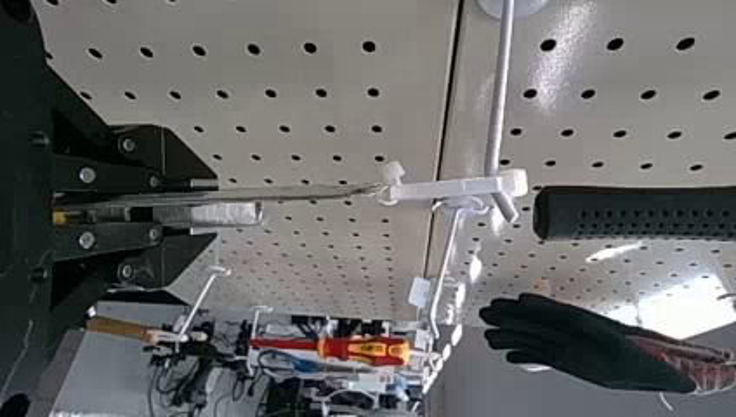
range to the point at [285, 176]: 11 inches
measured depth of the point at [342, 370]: 22 inches
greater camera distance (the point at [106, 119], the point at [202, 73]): the point at [106, 119]
